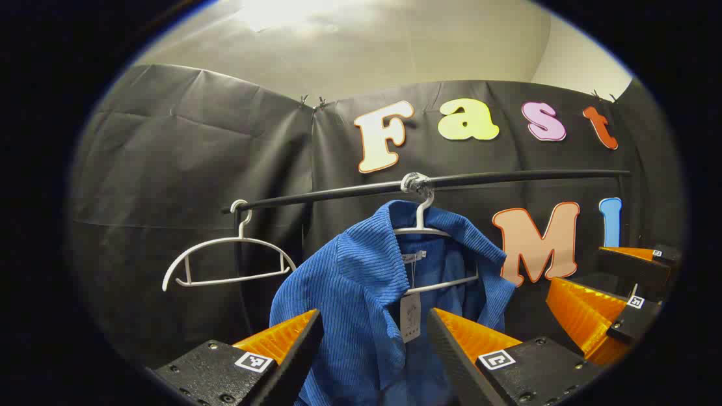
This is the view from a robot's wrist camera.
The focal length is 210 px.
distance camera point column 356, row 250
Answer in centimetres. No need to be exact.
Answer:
approx. 20 cm
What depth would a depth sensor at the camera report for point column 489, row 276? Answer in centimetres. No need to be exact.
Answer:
approx. 21 cm
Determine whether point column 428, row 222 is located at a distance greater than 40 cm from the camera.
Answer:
no
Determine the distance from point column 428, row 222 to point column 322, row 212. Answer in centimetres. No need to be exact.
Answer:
approx. 64 cm
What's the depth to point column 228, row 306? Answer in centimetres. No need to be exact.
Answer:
approx. 43 cm
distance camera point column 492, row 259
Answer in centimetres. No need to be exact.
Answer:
approx. 20 cm
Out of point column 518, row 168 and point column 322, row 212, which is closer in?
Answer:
point column 518, row 168
